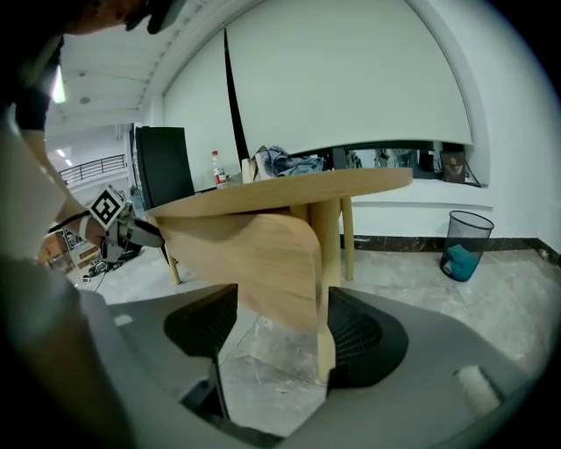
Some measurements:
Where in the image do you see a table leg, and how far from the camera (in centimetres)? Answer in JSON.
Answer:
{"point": [348, 236], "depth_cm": 45.4}
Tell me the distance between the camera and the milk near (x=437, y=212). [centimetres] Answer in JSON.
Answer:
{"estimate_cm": null}
